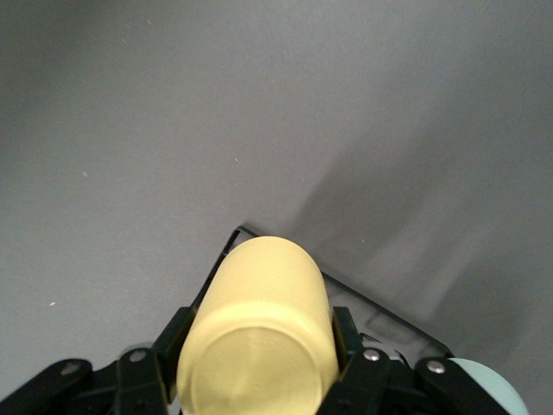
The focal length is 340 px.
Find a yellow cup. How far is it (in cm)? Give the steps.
Pixel: (257, 354)
Edges: (192, 325), (330, 325)
Span in pixels = 330 - 192 = 138 px
True span ≈ 5.3 cm
Depth = focal length · true span / span in pixels = 340 · 5.3 / 138 = 13.1 cm
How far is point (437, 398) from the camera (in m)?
0.094
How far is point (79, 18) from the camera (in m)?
0.282
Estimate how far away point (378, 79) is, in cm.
28.0
